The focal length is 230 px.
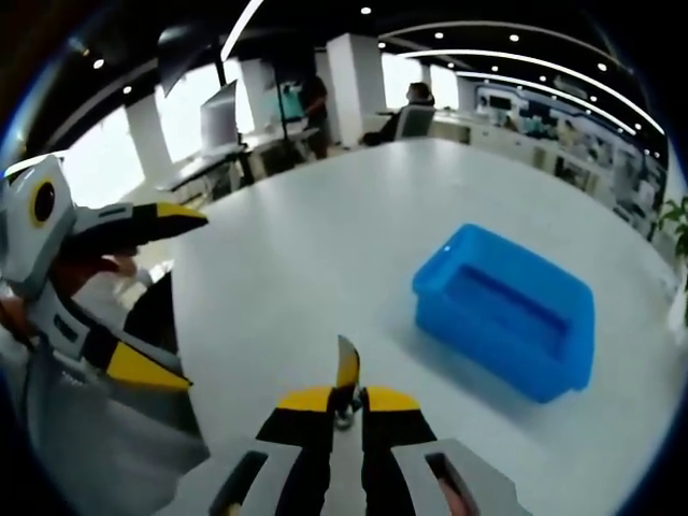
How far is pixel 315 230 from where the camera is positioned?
34.8cm

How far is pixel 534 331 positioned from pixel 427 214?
0.816 ft

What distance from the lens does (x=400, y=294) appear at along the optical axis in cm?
23.4

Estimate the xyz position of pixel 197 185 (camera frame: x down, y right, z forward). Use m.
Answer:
(-1.441, -2.453, 2.950)

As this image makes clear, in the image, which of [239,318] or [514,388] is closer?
[514,388]

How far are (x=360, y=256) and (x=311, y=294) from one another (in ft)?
0.269

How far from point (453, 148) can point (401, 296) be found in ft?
2.685

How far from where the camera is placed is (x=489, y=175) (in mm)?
500

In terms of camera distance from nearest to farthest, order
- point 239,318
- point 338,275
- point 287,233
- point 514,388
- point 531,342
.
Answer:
point 514,388 → point 531,342 → point 239,318 → point 338,275 → point 287,233

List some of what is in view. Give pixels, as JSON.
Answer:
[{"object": "tweezers", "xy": [344, 373]}]

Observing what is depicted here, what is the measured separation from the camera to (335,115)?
336.0cm

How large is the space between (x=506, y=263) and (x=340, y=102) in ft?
13.324

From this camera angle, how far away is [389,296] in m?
0.233

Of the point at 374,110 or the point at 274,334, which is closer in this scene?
the point at 274,334

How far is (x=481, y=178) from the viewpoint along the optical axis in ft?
1.564

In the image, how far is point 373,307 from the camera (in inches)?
8.83

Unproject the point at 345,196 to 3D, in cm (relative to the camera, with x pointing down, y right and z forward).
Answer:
(-15.4, -0.3, 43.6)

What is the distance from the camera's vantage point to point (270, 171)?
222.3 cm
